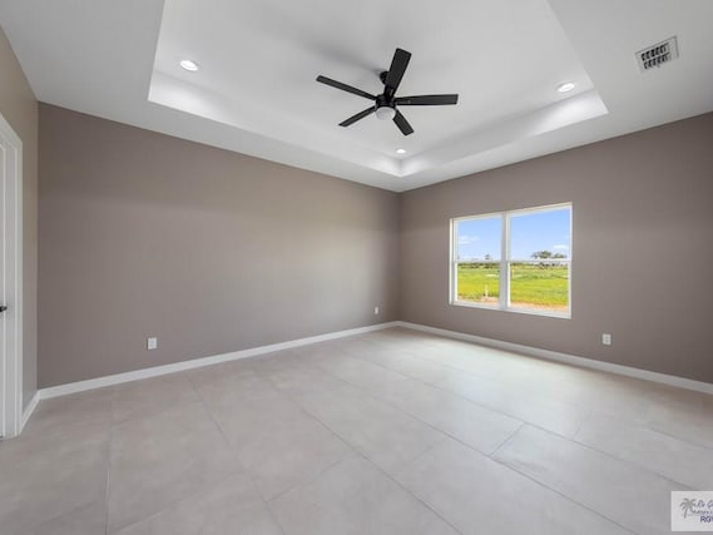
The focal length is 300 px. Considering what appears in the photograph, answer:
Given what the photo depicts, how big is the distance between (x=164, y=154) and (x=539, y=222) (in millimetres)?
4861

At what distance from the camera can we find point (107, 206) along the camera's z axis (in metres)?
3.19

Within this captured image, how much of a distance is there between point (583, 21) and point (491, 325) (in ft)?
12.3

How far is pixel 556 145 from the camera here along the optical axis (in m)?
3.70

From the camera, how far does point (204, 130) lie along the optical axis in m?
3.41

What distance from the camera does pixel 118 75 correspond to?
249 centimetres

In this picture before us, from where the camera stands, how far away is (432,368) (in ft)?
11.9

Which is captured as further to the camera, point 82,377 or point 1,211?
point 82,377

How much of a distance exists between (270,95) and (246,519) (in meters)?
3.53

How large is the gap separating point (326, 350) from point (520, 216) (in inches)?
137

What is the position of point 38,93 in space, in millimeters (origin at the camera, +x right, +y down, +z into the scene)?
(-2783, -1527, 2731)

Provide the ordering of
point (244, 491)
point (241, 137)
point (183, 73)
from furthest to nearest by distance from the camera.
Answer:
1. point (241, 137)
2. point (183, 73)
3. point (244, 491)

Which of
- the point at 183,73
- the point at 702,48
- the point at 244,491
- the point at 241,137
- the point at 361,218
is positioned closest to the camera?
the point at 244,491

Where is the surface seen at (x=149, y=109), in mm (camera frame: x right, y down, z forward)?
(-1988, -1524, 2981)

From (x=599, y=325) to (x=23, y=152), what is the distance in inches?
230

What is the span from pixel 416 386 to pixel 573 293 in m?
2.41

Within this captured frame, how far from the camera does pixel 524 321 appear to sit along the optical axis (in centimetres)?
426

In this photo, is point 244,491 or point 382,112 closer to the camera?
point 244,491

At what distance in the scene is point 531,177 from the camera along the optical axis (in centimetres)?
414

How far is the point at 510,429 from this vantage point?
2.29 metres

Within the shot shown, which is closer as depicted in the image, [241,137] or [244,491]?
[244,491]

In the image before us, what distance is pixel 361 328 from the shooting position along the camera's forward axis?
216 inches

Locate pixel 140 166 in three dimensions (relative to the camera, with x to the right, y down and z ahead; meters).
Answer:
(-2.34, -1.11, 3.37)
